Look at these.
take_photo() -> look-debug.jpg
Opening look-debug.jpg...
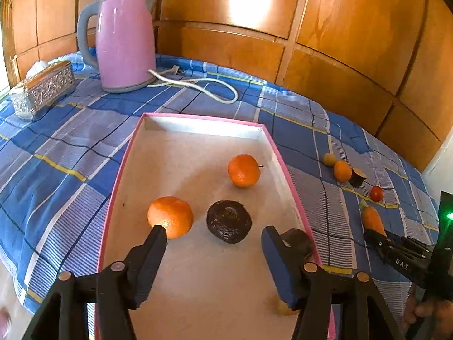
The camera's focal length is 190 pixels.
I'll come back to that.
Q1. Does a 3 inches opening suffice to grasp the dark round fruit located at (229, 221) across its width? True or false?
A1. true

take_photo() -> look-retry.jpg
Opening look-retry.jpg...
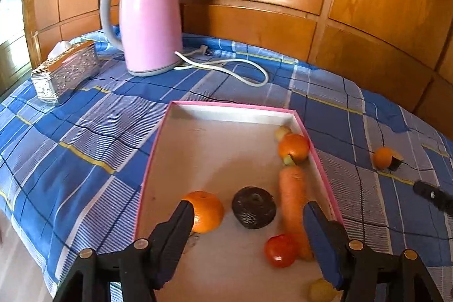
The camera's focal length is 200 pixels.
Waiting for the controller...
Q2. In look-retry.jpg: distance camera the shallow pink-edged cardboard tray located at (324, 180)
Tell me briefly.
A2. The shallow pink-edged cardboard tray located at (324, 180) sits about 8.4 inches away.

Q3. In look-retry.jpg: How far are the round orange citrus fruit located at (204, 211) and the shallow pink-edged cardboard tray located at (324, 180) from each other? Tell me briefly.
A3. About 5.3 inches apart.

